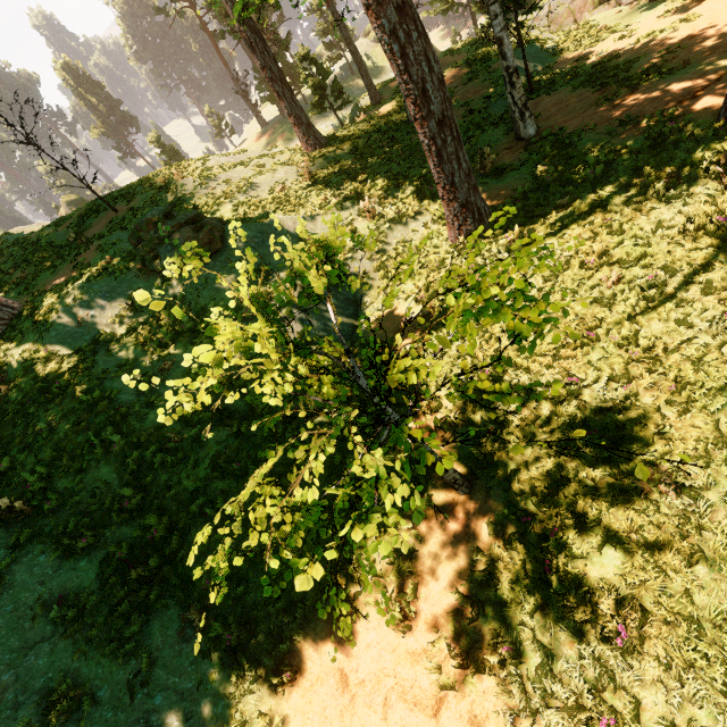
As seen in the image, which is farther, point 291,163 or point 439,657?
point 291,163

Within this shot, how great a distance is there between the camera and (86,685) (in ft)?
19.9

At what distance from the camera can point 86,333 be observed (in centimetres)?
1214

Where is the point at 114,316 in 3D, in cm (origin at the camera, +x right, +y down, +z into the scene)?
(-850, -161, 1240)

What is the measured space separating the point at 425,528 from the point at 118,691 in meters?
5.68

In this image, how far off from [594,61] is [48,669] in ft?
80.7

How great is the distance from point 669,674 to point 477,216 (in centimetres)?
956

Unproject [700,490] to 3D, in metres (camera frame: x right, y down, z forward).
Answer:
(4.48, 1.68, 4.83)

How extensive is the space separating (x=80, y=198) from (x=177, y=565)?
53884mm

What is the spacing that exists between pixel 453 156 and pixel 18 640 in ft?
44.5

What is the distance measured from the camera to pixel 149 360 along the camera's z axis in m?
10.9

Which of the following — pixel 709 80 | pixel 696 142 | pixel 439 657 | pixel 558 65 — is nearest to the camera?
pixel 439 657

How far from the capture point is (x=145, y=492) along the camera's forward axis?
325 inches

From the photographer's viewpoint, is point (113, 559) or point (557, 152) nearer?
point (113, 559)

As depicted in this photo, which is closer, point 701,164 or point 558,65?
point 701,164

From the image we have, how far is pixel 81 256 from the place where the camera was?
15.7m

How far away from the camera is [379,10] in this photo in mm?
6941

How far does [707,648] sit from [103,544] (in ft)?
33.1

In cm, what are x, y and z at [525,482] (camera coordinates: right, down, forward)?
(266, 195, 598)

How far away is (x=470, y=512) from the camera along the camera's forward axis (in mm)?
6172

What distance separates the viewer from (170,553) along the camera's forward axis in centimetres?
744

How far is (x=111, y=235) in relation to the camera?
53.4 feet

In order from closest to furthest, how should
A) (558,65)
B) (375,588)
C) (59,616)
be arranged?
(375,588) → (59,616) → (558,65)
